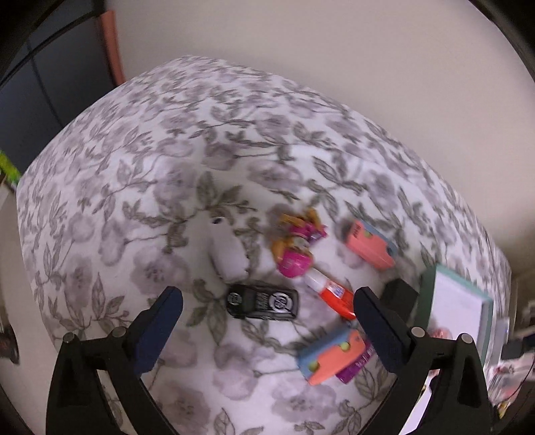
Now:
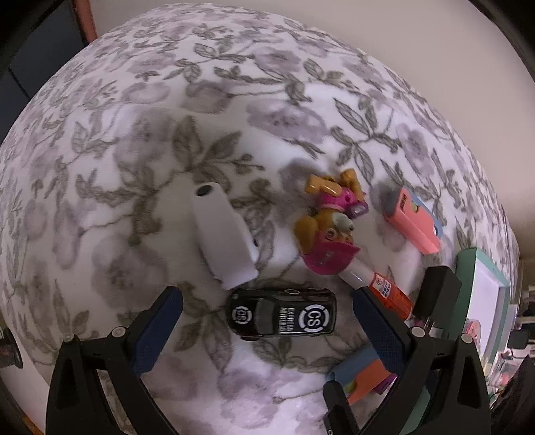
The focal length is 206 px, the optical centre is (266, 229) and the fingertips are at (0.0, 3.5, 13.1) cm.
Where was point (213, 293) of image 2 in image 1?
[217, 287]
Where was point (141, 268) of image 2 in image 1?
[171, 268]
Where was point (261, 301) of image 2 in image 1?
[247, 290]
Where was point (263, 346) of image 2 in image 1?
[248, 327]
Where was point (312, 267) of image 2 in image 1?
[282, 272]
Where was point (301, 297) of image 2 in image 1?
[273, 289]
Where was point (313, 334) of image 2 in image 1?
[282, 316]
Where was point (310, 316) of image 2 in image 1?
[277, 300]
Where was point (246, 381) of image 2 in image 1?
[234, 353]
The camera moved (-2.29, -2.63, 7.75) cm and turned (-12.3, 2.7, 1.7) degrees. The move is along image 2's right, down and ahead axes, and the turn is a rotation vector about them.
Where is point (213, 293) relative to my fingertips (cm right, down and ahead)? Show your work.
Same point in image 1: (217, 287)
Lens distortion: small
Corrected for the turn = (217, 287) rotated by (12.3, -2.7, -1.7) degrees = (210, 243)
Shift in y = 243 − 293 = -50 px
Pixels from centre = 243 − 229 = 14 px
Depth = (focal length × move down − pixels from centre × move ahead) ÷ shift = (206 × (-2.63) − 14 × 7.75) ÷ (-50) = (-541.78 − 108.5) ÷ (-50) = -650.28 ÷ (-50) = 13.0 cm
Right of the camera ≈ -3.5 cm
Down from the camera ≈ 4.3 cm
From the fingertips = (right, down, depth) − fingertips = (-3.5, 4.3, 13.0) − (0.0, 3.5, 13.1) = (-3.5, 0.8, -0.1) cm
Between the fingers? maybe
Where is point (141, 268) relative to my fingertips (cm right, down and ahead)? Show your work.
Same point in image 1: (171, 268)
Lens distortion: noticeable, but triangulation still works here
Corrected for the turn = (171, 268) rotated by (12.3, -2.7, -1.7) degrees = (161, 227)
Shift in y = 227 − 268 = -41 px
Pixels from centre = 227 − 229 = -2 px
Depth = (focal length × move down − pixels from centre × move ahead) ÷ shift = (206 × (-2.63) − (-2) × 7.75) ÷ (-41) = (-541.78 − (-15.5)) ÷ (-41) = -526.28 ÷ (-41) = 12.8 cm
Right of the camera ≈ -9.1 cm
Down from the camera ≈ 2.8 cm
From the fingertips = (right, down, depth) − fingertips = (-9.1, 2.8, 12.8) − (0.0, 3.5, 13.1) = (-9.1, -0.7, -0.3) cm
Between the fingers? no
